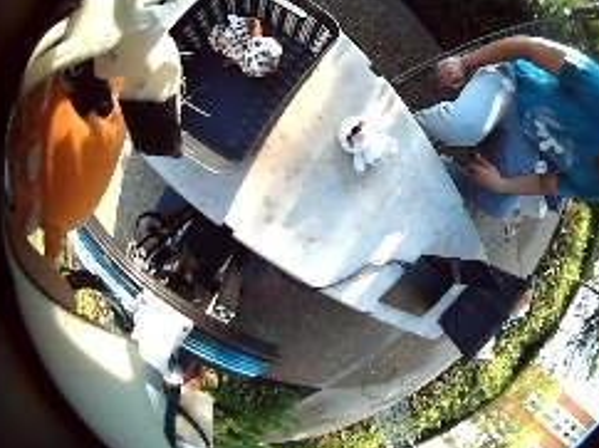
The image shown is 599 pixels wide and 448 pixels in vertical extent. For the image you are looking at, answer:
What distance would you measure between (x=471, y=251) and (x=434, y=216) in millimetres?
375

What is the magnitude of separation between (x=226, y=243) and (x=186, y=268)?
0.560 feet

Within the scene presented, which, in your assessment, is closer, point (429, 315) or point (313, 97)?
point (313, 97)

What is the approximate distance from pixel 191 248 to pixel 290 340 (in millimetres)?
1182

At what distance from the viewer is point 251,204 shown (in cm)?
48.0

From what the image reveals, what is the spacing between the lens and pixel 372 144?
1.253ft

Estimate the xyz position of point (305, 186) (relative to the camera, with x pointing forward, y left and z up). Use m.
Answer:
(0.471, -0.014, 0.093)

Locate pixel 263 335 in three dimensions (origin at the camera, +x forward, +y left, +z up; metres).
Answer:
(1.376, 0.305, -0.868)

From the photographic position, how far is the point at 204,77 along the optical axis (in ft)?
1.125

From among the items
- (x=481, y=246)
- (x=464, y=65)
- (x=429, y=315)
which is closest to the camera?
(x=464, y=65)

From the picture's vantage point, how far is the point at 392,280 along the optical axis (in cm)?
63.0

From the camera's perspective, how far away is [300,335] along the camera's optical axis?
1.398 metres

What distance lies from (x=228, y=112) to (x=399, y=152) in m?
0.467

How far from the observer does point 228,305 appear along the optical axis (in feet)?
1.419

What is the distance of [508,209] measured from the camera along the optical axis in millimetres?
491

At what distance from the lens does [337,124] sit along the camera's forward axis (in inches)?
16.32

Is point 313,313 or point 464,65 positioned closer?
point 464,65

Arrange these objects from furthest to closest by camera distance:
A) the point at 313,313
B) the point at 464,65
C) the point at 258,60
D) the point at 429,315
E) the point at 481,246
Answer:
the point at 313,313 → the point at 429,315 → the point at 481,246 → the point at 464,65 → the point at 258,60

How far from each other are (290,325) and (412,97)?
1.767 m

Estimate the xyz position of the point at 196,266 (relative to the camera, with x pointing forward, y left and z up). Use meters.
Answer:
(0.596, 0.343, -0.146)

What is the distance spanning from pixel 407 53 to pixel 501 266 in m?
2.365

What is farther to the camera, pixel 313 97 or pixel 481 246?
pixel 481 246

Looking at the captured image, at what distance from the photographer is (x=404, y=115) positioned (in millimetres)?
414
